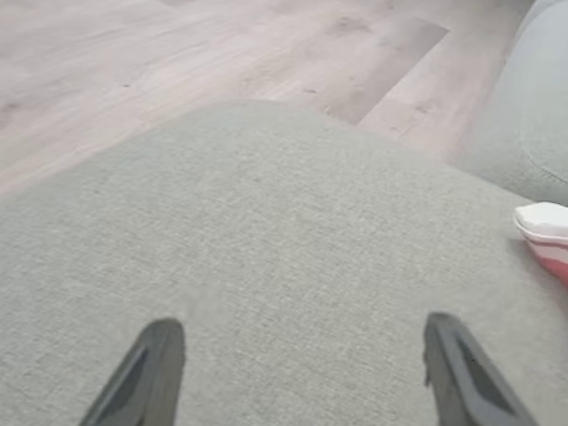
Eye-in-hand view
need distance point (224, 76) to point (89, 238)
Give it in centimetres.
about 119.7 centimetres
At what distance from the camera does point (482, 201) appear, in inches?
about 17.2 inches
